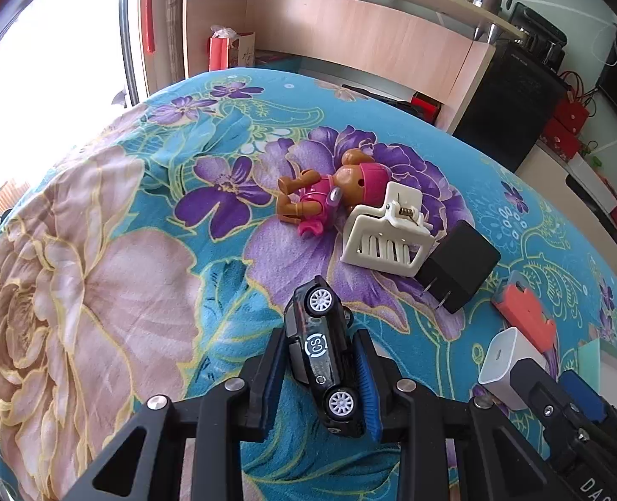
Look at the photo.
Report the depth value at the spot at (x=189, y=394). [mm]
100 mm
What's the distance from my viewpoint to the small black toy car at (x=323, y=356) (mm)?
95 mm
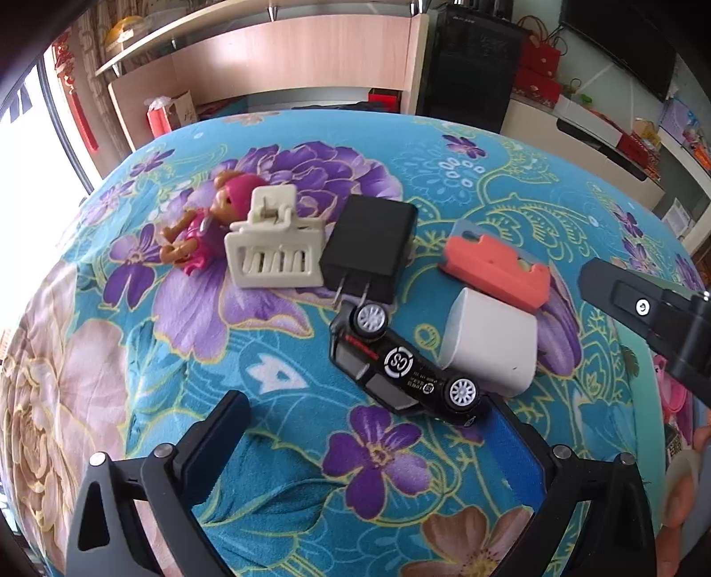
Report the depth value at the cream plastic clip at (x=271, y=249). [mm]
131 mm
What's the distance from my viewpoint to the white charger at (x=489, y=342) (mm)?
108 mm
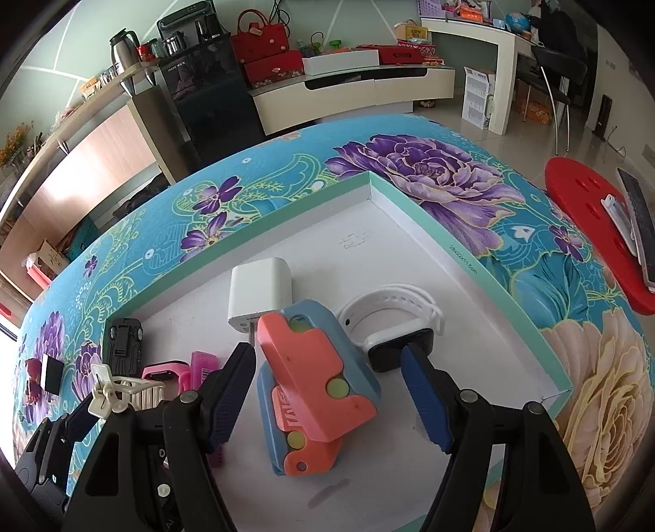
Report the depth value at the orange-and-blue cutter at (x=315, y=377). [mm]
105 mm
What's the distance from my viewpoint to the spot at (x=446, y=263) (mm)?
168 mm
